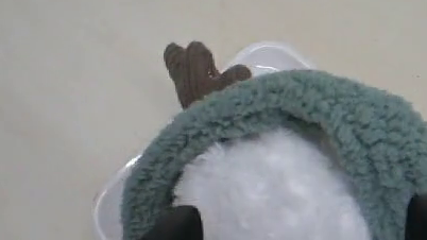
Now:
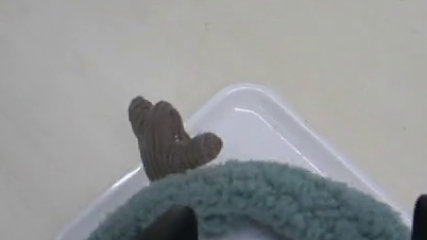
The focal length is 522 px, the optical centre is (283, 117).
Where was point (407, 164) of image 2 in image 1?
[423, 107]
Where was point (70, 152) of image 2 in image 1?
[108, 113]
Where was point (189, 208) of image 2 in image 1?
on the gripper
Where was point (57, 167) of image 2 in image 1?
[98, 127]
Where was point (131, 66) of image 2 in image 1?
[158, 32]
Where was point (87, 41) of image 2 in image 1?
[116, 12]
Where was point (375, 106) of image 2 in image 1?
[390, 56]
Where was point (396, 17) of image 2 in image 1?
out of view
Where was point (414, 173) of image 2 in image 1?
out of view
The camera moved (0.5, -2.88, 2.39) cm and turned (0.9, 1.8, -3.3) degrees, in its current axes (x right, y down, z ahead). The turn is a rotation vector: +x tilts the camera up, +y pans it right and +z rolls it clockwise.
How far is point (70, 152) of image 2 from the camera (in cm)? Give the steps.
Same point in image 1: (108, 113)
Lens distortion: small
With the camera's turn undone = (108, 113) rotated by (-0.9, -1.8, 3.3) degrees = (90, 111)
Shift in y = 111 − 152 = -41 px
Pixels from centre = 111 − 117 = -6 px
Depth = (focal length × move down − pixels from centre × move ahead) ÷ shift = (522 × (-2.88) − (-6) × 2.39) ÷ (-41) = (-1503.36 − (-14.34)) ÷ (-41) = -1489.02 ÷ (-41) = 36.3 cm
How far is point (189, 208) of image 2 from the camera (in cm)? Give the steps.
Same point in image 1: it moves with the camera, so can't triangulate
Depth ≈ 11.3 cm
